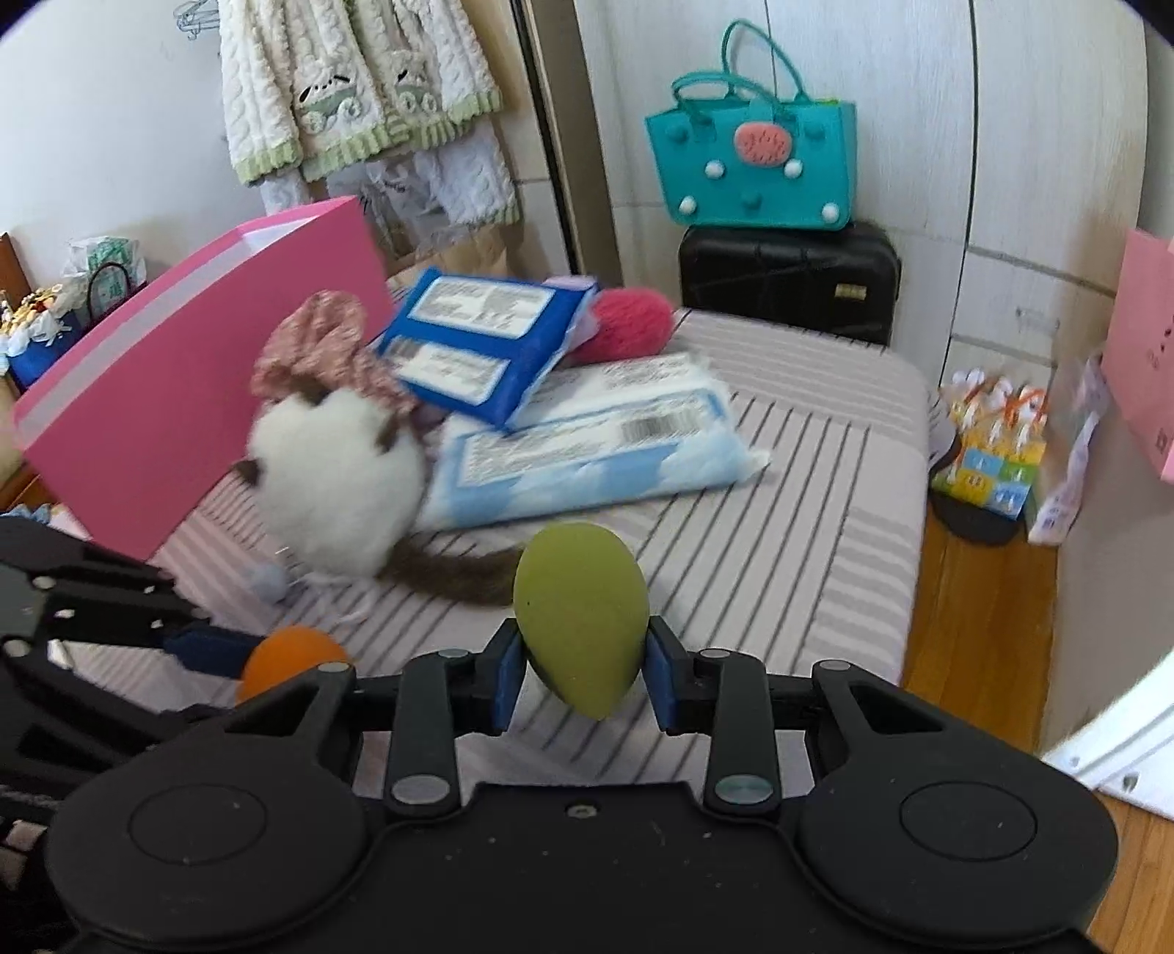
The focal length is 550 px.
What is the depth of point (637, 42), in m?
0.703
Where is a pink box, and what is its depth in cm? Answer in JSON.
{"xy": [144, 412], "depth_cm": 23.7}
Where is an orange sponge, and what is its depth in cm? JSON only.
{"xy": [291, 650], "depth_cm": 14.9}
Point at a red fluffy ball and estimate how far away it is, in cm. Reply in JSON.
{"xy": [633, 319], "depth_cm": 27.1}
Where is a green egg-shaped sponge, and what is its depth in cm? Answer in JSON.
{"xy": [580, 591], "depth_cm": 13.4}
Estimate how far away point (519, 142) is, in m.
1.066
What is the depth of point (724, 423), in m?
0.217
